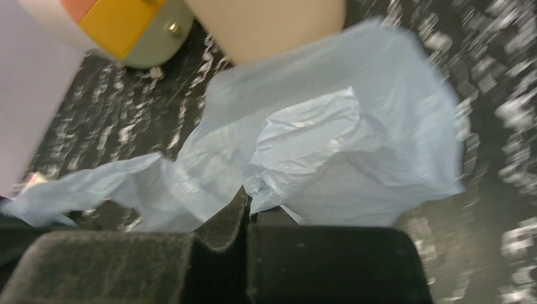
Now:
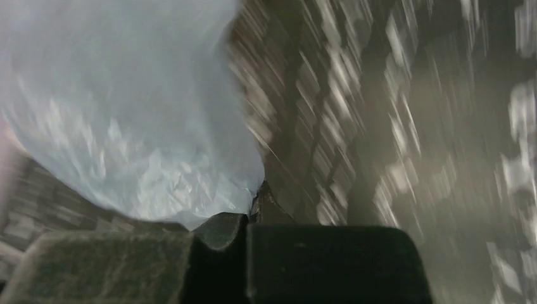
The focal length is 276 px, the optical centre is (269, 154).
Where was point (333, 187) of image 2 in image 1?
hidden
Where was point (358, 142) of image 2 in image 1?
hidden
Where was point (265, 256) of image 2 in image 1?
on the gripper
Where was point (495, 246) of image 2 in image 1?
out of view
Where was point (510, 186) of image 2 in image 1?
out of view
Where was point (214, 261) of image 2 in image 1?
on the gripper
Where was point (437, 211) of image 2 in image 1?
out of view
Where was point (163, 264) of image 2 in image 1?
on the gripper
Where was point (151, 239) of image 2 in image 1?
on the gripper
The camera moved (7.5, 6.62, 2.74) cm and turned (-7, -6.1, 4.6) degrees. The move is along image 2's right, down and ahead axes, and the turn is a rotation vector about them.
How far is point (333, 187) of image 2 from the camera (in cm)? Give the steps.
In image 1: hidden, so can't triangulate
Estimated depth ≈ 28.1 cm
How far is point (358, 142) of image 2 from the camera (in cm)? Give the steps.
In image 1: hidden, so can't triangulate
Estimated depth ≈ 28.1 cm
